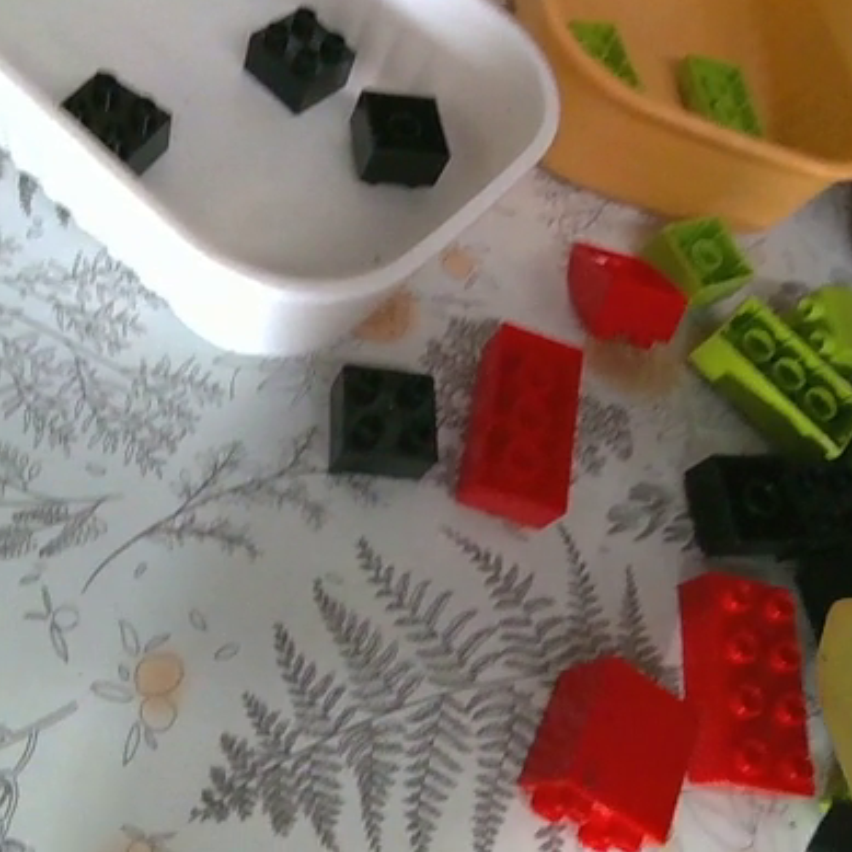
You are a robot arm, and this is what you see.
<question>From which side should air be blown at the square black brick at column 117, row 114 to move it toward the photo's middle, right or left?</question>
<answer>left</answer>
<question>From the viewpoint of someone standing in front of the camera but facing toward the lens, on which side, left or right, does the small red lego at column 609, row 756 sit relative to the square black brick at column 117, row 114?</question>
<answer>left</answer>
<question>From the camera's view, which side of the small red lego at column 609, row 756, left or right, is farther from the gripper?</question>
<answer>right</answer>
